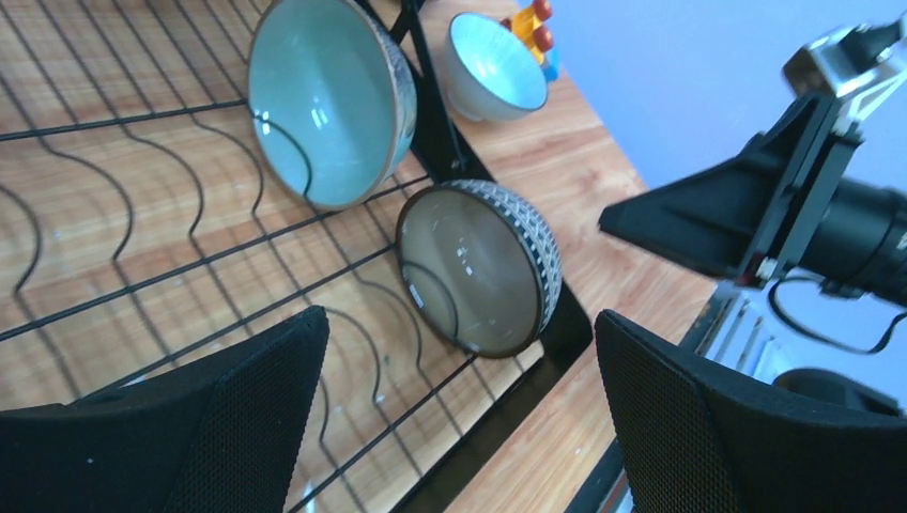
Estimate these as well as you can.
forward distance from the fingertips along the gripper's axis to the dark bowl at pixel [472, 268] ... 0.112 m
forward distance from the fingertips along the gripper's axis to the rack at pixel [433, 119] ... 0.206 m
the rack at pixel [433, 119] sideways distance from gripper ... left 0.023 m
the dark bowl at pixel [472, 268] lateral displacement from the jaws ... right 0.006 m
